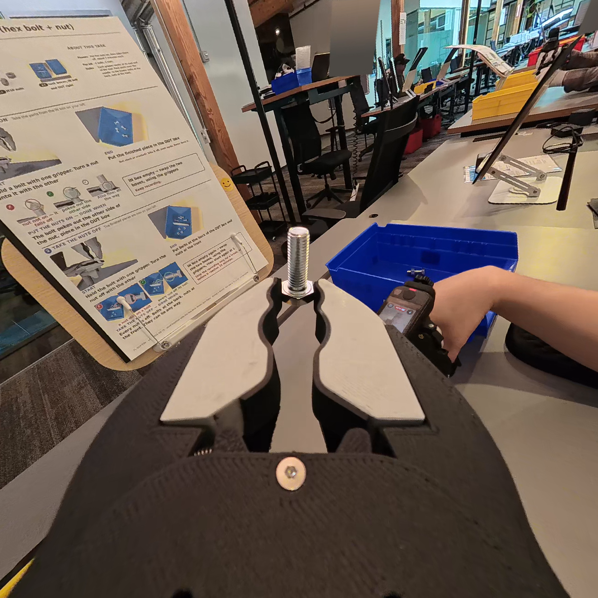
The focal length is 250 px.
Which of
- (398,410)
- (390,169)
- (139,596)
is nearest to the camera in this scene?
(139,596)

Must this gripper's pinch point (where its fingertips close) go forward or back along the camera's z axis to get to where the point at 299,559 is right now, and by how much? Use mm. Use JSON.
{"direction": "back", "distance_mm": 104}

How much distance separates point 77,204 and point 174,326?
0.207 meters

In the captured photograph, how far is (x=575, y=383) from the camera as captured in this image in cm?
33.4

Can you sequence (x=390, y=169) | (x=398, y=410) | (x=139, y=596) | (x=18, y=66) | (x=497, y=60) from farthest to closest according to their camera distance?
(x=497, y=60), (x=390, y=169), (x=18, y=66), (x=398, y=410), (x=139, y=596)

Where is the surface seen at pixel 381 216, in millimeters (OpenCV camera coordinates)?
(318, -319, 969)

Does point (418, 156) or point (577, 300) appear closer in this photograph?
point (577, 300)

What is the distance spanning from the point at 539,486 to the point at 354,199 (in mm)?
2815

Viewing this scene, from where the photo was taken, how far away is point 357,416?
0.065m

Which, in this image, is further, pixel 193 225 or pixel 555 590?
pixel 193 225

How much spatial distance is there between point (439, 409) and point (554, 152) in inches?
60.20

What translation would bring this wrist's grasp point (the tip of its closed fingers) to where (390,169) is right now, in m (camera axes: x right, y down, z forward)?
(0.480, -0.672, 1.172)

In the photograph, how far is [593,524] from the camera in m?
0.236

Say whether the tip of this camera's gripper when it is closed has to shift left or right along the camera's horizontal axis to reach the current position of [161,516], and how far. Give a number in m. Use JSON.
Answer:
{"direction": "left", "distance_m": 0.024}

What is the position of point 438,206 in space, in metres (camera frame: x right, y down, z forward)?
(0.507, -0.337, 0.912)

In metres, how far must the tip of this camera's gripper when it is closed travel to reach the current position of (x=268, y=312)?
0.046

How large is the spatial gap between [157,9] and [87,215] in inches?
120.57

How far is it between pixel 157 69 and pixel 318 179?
108.93 inches

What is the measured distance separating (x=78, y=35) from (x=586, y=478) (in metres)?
0.824

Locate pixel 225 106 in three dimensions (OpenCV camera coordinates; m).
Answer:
(-1.340, -3.499, 4.564)

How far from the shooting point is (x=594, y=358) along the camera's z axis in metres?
0.264

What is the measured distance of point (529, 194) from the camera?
79.2 centimetres

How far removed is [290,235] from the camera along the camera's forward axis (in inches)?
4.39

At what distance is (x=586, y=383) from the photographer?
325mm

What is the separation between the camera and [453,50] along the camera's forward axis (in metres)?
4.017

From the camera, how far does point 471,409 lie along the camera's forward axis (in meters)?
0.066

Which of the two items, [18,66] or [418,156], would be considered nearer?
[18,66]
